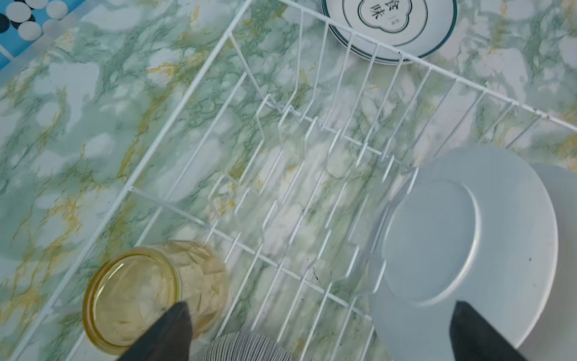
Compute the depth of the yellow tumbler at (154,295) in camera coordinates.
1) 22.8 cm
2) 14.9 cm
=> 1
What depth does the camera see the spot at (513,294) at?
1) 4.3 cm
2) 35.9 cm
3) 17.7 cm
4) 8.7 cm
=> 3
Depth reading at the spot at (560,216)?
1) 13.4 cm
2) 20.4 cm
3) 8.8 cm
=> 2
